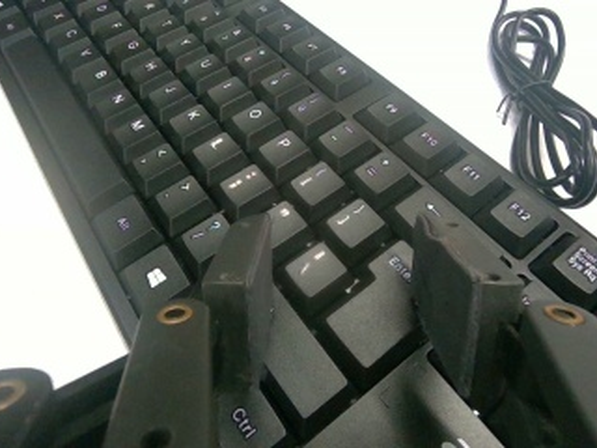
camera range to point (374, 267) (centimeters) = 11.5
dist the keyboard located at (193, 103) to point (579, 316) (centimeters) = 14.0
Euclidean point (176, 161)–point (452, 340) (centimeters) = 10.7
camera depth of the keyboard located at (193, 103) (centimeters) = 15.7
